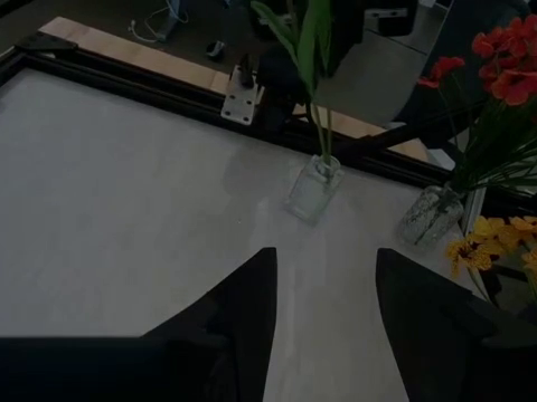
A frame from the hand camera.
[INFO] axial distance tip to the vase at (x=321, y=176) (meters): 0.368
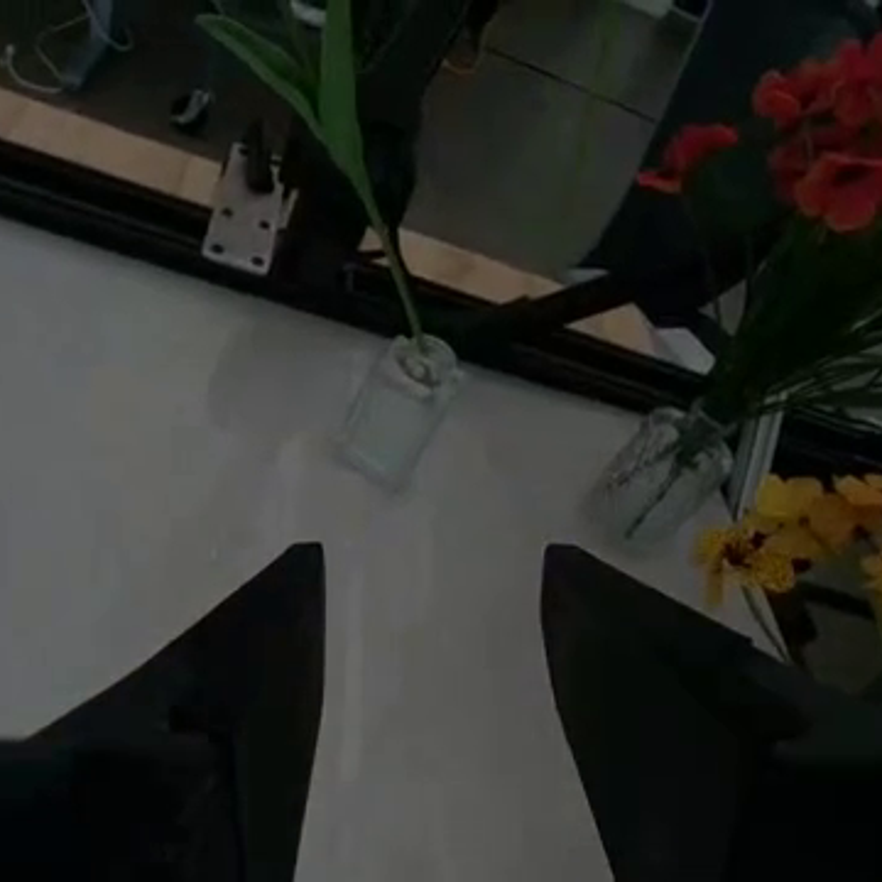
[INFO] axial distance tip to the vase at (x=410, y=383) (meters): 0.367
